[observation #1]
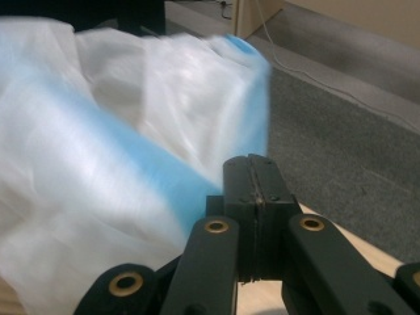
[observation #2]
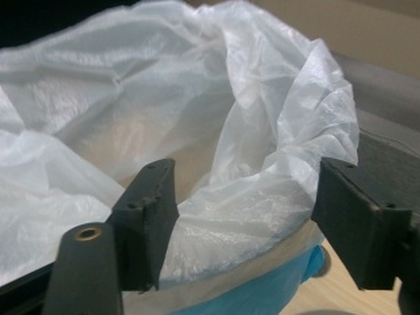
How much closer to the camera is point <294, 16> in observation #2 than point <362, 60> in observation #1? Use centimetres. 26.8 centimetres
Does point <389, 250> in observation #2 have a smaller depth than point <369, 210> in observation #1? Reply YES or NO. YES
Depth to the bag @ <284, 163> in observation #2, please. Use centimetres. 13.3 centimetres
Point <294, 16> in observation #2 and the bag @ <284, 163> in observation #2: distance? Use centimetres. 147.4 centimetres
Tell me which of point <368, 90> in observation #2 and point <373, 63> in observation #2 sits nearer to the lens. point <373, 63> in observation #2
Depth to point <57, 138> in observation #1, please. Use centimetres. 13.1 centimetres
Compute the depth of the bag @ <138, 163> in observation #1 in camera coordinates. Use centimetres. 12.9 centimetres
